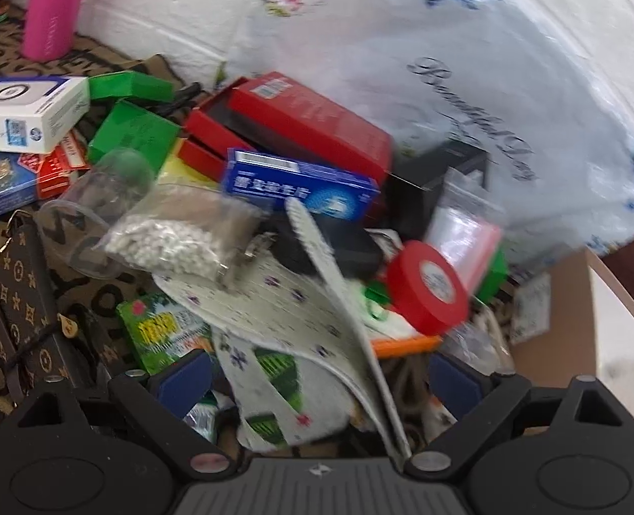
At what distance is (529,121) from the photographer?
294 millimetres

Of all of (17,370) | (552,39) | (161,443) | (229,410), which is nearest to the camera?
(161,443)

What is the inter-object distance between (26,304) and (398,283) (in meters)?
0.231

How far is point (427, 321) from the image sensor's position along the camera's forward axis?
24.7cm

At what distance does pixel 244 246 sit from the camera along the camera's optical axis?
0.703 ft

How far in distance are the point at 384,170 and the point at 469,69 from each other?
0.126m

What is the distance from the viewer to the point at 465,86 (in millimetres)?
293

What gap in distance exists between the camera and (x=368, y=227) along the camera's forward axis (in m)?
0.331

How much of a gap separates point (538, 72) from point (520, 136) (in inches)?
2.77

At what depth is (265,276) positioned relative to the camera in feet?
0.706

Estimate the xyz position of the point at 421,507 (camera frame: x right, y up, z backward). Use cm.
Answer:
(1.6, -3.9, -4.7)

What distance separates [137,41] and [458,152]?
1.203ft

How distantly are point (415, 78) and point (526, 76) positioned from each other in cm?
10.2

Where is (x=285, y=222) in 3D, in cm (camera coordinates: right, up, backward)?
(-2.1, 2.3, -24.1)

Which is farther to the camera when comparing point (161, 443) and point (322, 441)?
point (322, 441)

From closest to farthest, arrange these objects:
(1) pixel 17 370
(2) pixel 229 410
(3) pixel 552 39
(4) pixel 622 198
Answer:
(1) pixel 17 370 < (2) pixel 229 410 < (3) pixel 552 39 < (4) pixel 622 198

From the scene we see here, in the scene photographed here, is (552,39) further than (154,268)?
Yes

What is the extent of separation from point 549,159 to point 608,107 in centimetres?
8.7

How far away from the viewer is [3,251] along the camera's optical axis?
0.551ft

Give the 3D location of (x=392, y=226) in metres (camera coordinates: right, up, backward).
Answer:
(0.068, 0.029, -0.333)

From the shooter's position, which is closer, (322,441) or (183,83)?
(322,441)

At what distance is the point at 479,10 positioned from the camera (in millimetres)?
233

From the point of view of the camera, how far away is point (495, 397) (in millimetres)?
78
